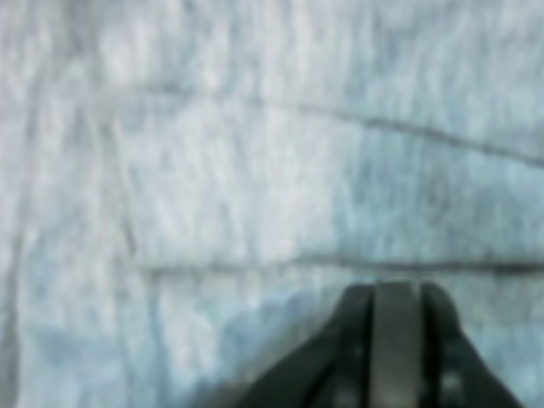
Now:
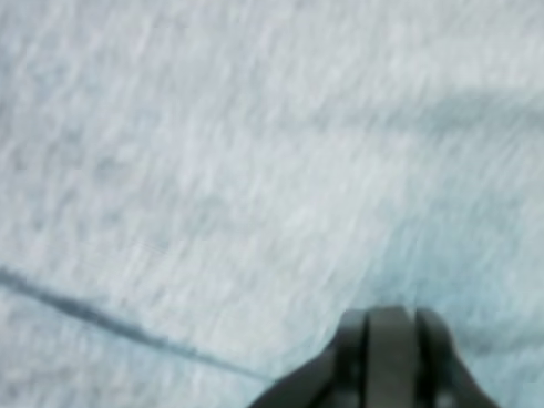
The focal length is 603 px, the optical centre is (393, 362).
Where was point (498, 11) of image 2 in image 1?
out of view
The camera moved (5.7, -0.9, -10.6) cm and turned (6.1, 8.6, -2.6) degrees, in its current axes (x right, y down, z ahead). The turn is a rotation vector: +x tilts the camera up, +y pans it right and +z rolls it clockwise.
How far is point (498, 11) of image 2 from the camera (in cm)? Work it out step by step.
Match in image 1: out of view, so can't triangulate
Depth: about 22.5 cm
